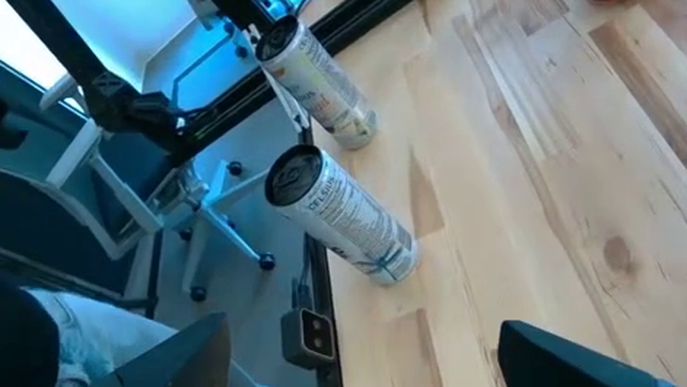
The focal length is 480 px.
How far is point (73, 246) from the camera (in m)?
2.21
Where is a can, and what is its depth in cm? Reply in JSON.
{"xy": [314, 192], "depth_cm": 34.5}
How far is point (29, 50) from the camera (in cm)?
266.5
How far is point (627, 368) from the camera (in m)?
0.08
